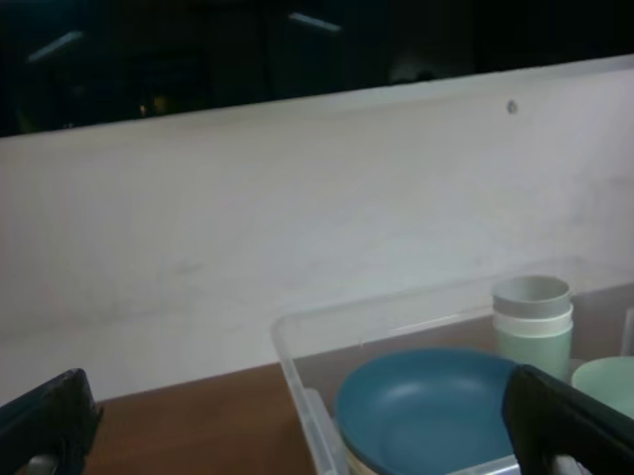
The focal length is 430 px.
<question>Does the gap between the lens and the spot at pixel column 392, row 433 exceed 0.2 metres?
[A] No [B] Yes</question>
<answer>B</answer>
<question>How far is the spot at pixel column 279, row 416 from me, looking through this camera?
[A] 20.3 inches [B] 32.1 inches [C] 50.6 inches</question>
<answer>A</answer>
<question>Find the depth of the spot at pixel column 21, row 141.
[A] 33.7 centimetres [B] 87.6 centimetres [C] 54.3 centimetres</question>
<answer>C</answer>
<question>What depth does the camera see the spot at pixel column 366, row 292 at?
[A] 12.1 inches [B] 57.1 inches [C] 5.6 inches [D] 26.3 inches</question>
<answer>D</answer>
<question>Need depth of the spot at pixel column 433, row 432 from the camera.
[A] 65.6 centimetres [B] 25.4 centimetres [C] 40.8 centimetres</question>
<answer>C</answer>
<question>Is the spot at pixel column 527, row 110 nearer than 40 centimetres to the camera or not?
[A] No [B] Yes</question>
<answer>A</answer>
